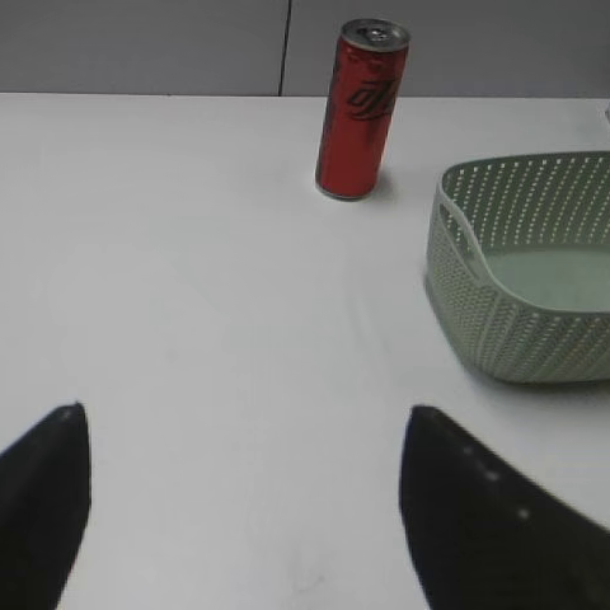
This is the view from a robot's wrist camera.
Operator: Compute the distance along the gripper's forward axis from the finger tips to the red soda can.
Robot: 16.4 in
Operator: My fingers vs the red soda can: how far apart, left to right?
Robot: Right by 3.9 in
